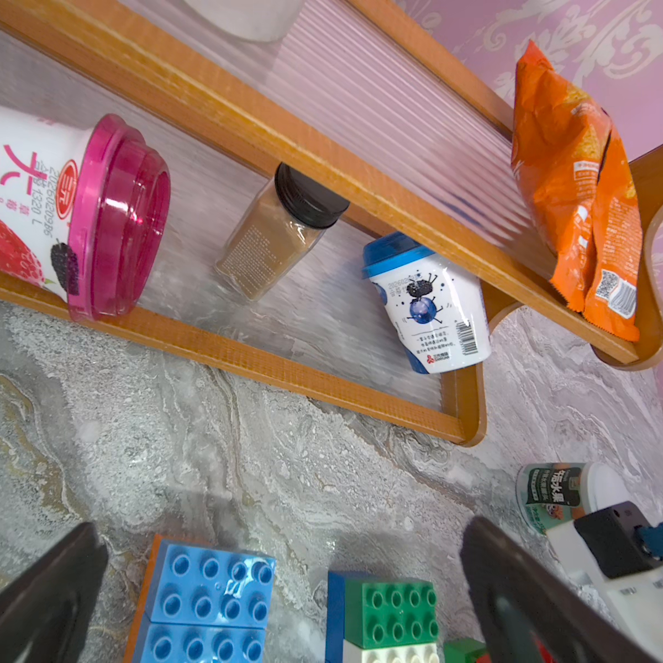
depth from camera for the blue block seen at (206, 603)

19.0 centimeters

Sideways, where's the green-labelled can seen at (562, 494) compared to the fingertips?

Right: 26.4 centimeters

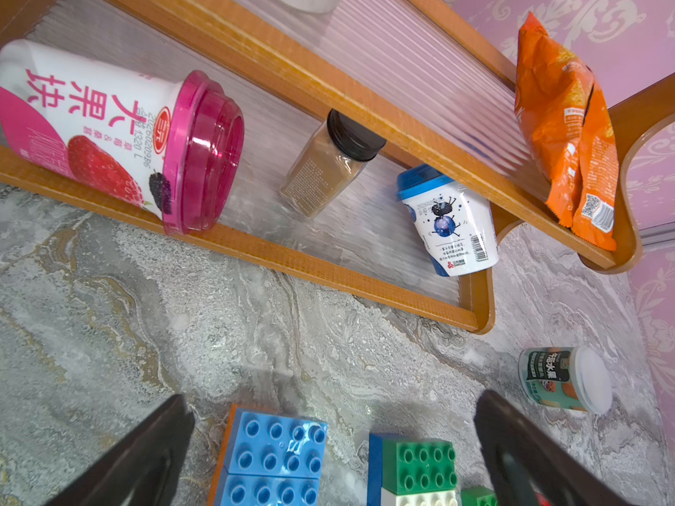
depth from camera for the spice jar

21.9 centimeters

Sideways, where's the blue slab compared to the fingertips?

Left: 4.0 centimeters

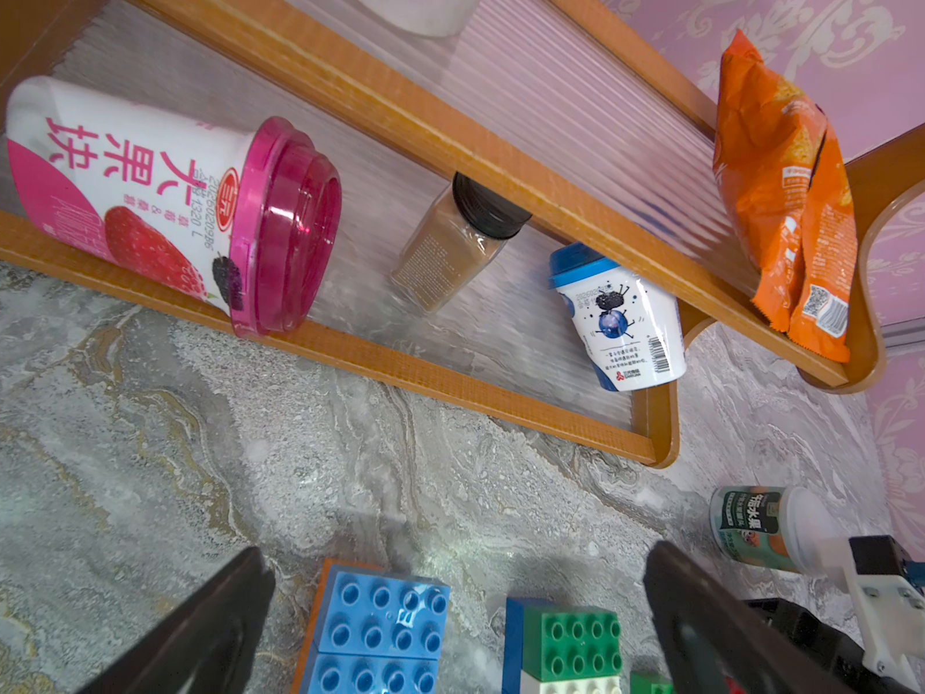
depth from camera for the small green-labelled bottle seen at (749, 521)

35.3 centimeters

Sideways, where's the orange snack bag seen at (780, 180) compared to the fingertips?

Right: 15.3 centimeters

